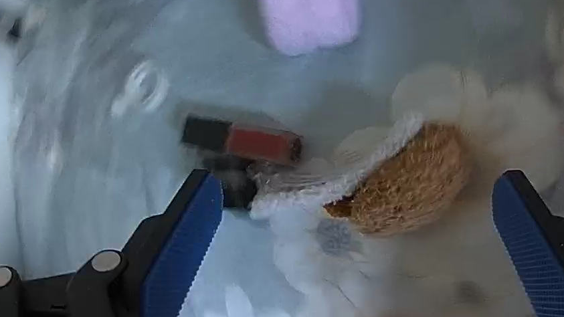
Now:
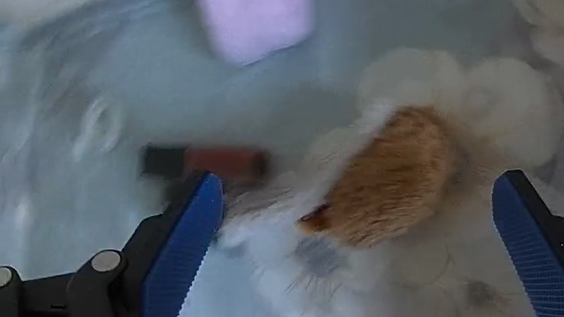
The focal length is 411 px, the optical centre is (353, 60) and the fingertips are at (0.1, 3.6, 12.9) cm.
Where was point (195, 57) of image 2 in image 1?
[245, 39]
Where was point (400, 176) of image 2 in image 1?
[419, 182]
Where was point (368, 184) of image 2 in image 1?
[390, 186]
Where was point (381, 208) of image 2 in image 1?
[398, 207]
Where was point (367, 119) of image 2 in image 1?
[396, 127]
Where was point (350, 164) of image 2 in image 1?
[377, 166]
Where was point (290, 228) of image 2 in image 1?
[314, 210]
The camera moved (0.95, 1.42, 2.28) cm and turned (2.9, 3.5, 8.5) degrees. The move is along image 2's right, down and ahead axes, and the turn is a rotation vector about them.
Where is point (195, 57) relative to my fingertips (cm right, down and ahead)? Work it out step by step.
Same point in image 1: (245, 39)
Lens distortion: too large to triangulate
Estimated depth ≈ 24.6 cm
Right of the camera ≈ -10.0 cm
Down from the camera ≈ -0.2 cm
From the fingertips = (right, down, depth) - fingertips = (-10.0, -0.2, 24.6) - (0.1, 3.6, 12.9) = (-10.1, -3.8, 11.7) cm
Between the fingers? no
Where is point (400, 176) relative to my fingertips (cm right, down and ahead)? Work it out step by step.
Same point in image 1: (419, 182)
Lens distortion: small
With the camera's turn undone = (419, 182) rotated by (-2.9, -3.5, -8.5) degrees = (413, 194)
Shift in y = 194 - 176 = 18 px
Pixels from centre = 194 - 60 = 134 px
Depth = (focal length · move down - pixels from centre · move ahead) / shift = (411 · 1.42 - 134 · 2.28) / 18 = (583.62 - 305.52) / 18 = 278.1 / 18 = 15.5 cm
Right of the camera ≈ 1.8 cm
Down from the camera ≈ 4.5 cm
From the fingertips = (right, down, depth) - fingertips = (1.8, 4.5, 15.5) - (0.1, 3.6, 12.9) = (1.7, 0.9, 2.6) cm
Between the fingers? no
